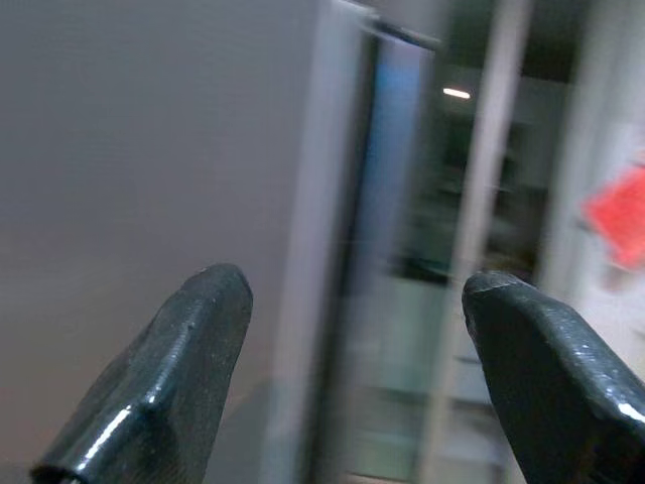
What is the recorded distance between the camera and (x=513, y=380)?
0.252ft

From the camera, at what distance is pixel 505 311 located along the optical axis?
0.077 metres

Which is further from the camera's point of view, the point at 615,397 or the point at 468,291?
the point at 468,291

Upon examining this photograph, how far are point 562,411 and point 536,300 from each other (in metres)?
0.019

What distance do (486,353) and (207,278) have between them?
0.061 metres

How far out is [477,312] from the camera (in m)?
0.088

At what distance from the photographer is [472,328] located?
3.68 inches

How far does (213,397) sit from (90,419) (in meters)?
0.026

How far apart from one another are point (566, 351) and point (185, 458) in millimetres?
64

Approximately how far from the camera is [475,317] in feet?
0.296

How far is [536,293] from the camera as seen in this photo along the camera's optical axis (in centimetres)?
7.9

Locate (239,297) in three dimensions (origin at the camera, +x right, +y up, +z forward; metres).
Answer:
(-0.020, -0.013, 0.094)

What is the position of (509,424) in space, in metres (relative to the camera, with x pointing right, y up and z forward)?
(0.034, -0.034, 0.076)

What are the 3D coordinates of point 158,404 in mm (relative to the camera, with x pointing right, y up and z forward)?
(-24, -23, 58)

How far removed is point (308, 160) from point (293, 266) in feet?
0.159

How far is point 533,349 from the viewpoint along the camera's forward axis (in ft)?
0.231

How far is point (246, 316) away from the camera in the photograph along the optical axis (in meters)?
0.102

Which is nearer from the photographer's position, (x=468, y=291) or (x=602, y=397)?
(x=602, y=397)

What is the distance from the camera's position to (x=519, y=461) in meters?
0.071

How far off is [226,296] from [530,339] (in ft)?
0.190
